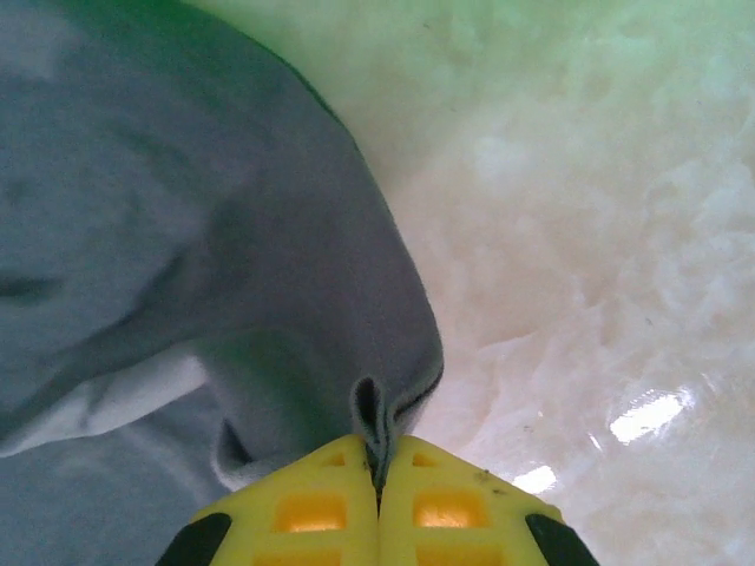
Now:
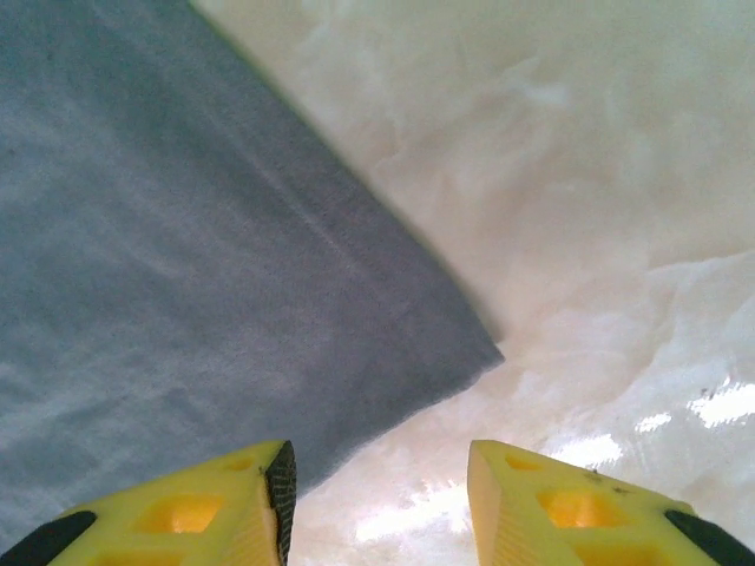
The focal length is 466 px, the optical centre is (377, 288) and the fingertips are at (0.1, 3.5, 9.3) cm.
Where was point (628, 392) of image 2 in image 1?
[479, 434]
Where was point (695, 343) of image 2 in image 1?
[515, 395]
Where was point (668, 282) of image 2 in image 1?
[490, 356]
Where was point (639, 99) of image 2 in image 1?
[452, 240]
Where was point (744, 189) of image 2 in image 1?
[524, 293]
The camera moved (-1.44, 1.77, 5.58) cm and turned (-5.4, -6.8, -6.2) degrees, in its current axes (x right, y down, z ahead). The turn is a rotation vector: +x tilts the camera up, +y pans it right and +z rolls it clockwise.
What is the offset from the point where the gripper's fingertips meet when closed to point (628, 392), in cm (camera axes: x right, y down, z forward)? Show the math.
Same point in image 1: (479, 434)
Lens distortion: small
Corrected for the turn = (479, 434) rotated by (5.4, 6.8, 6.2) degrees = (521, 404)
Shift in x = 521 − 628 = -107 px
Pixels from centre = 521 − 377 = 144 px
Depth = (focal length × move right − pixels from centre × move ahead) / shift = (466 × (-1.44) − 144 × 5.58) / (-107) = (-671.04 − 803.52) / (-107) = -1474.56 / (-107) = 13.8 cm
Right of the camera = (x − centre x) × depth / focal length = (628 − 377) × 13.8 / 466 = 7.4 cm
Down from the camera = (y − centre y) × depth / focal length = (392 − 288) × 13.8 / 466 = 3.1 cm
Offset = (right, down, depth) − fingertips = (7.4, 3.1, 13.8) − (0.1, 3.5, 9.3) = (7.3, -0.4, 4.5) cm
If I closed now, would that point be between the fingertips? no
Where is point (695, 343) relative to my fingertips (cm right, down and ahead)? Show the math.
Same point in image 1: (515, 395)
Lens distortion: small
Corrected for the turn = (515, 395) rotated by (5.4, 6.8, 6.2) degrees = (564, 371)
Shift in x = 564 − 695 = -131 px
Pixels from centre = 564 − 377 = 187 px
Depth = (focal length × move right − pixels from centre × move ahead) / shift = (466 × (-1.44) − 187 × 5.58) / (-131) = (-671.04 − 1043.46) / (-131) = -1714.5 / (-131) = 13.1 cm
Right of the camera ≈ 9.1 cm
Down from the camera ≈ 1.6 cm
Offset = (right, down, depth) − fingertips = (9.1, 1.6, 13.1) − (0.1, 3.5, 9.3) = (9.0, -1.9, 3.8) cm
If I closed now, would that point be between the fingertips? no
